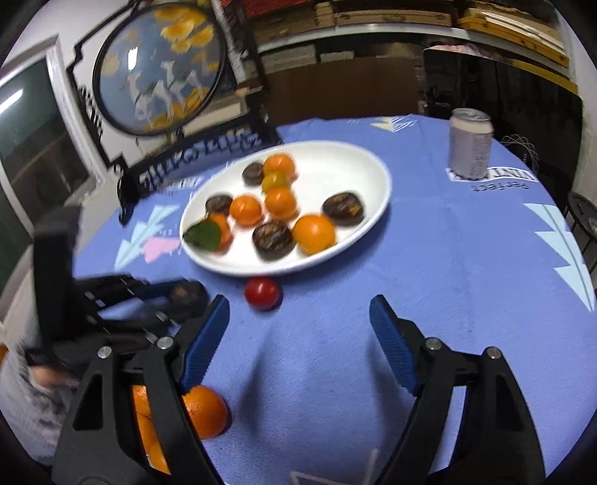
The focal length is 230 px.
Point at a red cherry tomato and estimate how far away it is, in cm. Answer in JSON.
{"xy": [262, 292], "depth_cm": 17.4}
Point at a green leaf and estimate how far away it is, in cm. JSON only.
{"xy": [203, 235], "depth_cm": 21.1}
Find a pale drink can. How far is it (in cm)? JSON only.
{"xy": [471, 143], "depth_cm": 21.2}
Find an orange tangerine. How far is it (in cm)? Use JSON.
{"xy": [205, 410], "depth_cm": 10.5}
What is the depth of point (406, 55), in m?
0.70
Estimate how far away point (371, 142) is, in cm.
37.8
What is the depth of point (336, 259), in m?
0.21
